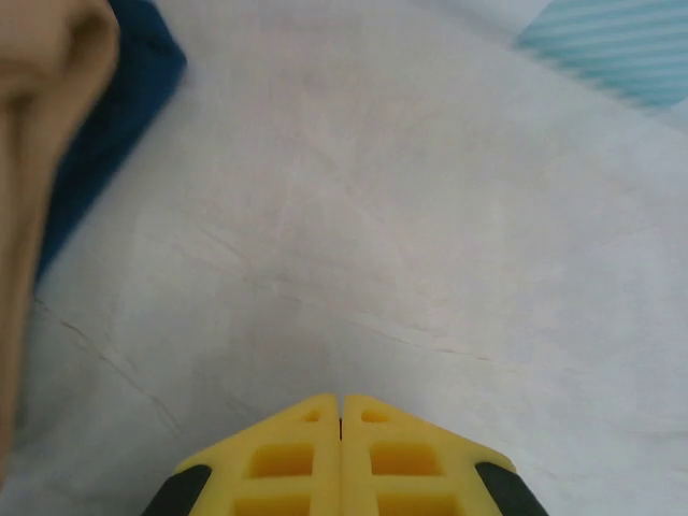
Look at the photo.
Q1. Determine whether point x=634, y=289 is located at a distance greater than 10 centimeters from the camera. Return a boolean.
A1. true

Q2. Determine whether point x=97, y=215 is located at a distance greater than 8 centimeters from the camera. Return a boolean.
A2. true

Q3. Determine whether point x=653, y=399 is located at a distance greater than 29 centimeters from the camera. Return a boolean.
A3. false

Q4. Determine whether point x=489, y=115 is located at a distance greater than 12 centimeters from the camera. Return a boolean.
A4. true

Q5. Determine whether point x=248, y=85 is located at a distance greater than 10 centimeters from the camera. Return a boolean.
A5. true

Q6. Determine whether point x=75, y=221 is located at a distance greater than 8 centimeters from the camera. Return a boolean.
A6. true

